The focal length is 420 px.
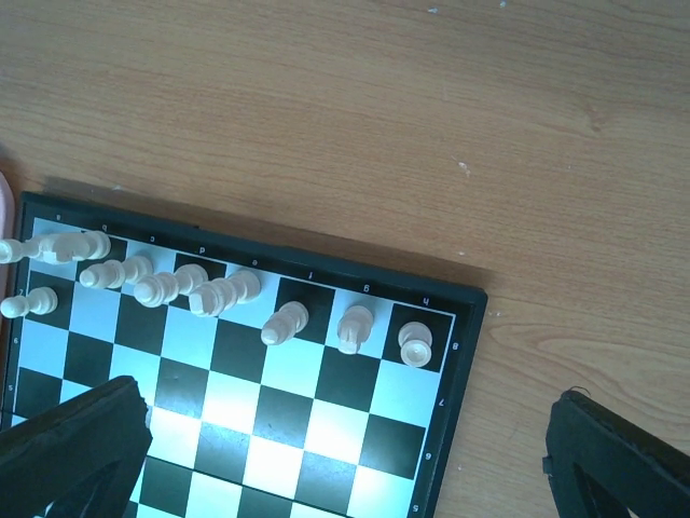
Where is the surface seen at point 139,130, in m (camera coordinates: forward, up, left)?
(0.255, 0.078, 0.126)

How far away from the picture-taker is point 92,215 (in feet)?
0.813

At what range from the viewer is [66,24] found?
25.7 centimetres

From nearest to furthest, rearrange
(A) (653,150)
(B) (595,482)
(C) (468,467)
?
(B) (595,482) < (A) (653,150) < (C) (468,467)

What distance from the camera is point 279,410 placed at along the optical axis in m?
0.239

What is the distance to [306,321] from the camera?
22.8cm

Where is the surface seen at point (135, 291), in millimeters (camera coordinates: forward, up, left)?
(194, -15, 97)

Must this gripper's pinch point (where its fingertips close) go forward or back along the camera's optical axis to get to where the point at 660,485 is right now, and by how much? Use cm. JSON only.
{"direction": "back", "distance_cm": 3.5}

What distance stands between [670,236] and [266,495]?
0.261 meters

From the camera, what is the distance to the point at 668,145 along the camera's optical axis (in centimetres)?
21.0

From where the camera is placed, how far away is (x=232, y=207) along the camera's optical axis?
25.0 centimetres

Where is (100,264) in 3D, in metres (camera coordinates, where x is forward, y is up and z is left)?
(0.212, -0.003, 0.124)

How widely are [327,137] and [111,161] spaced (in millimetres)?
137

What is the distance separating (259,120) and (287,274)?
0.091m

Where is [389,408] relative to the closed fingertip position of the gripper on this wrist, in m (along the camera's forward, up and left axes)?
(0.134, -0.048, -0.023)

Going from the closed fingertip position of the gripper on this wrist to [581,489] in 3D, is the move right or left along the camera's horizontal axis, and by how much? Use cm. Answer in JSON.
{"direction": "right", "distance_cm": 4.4}

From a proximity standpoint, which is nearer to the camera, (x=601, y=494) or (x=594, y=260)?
(x=601, y=494)

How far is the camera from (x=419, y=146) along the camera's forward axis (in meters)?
0.230

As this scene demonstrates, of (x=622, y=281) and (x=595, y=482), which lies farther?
(x=622, y=281)

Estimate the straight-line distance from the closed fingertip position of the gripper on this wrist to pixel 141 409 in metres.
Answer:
0.045

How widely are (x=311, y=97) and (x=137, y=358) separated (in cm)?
18.4

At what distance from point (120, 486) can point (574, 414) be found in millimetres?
91

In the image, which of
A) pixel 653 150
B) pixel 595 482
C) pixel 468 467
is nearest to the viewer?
pixel 595 482

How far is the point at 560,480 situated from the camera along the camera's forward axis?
0.286 feet

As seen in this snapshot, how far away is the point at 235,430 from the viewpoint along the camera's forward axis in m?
0.244

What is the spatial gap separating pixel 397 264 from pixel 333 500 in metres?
0.139

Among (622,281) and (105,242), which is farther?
(105,242)
